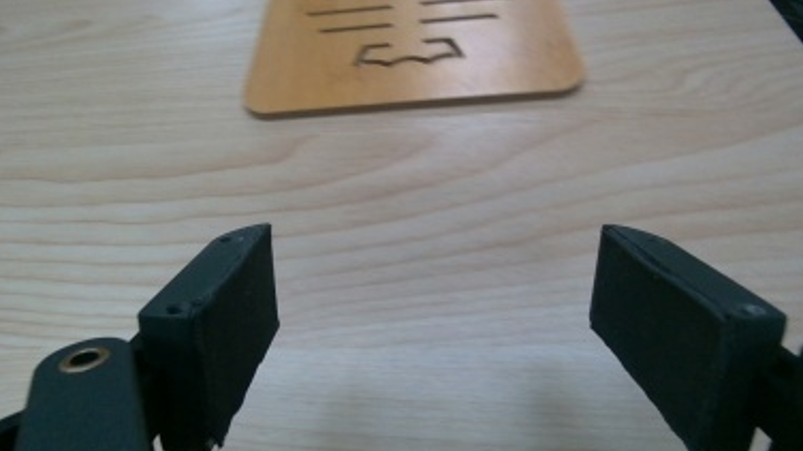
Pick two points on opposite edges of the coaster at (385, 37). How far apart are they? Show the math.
Physical size ≈ 13.9 cm
Edge pixels: (259, 44), (565, 20)
Apparent size = √((565 - 259)² + (44 - 20)²) = 307 px
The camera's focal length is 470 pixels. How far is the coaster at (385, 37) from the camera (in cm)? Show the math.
Distance = focal length × physical size / apparent size = 470 × 13.9 / 307 = 21.3 cm
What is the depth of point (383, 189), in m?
0.164
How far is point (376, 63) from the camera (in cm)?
19.9
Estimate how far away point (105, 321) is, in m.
0.145
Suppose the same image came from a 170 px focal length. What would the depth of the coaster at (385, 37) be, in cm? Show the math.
Distance = focal length × physical size / apparent size = 170 × 13.9 / 307 = 7.7 cm
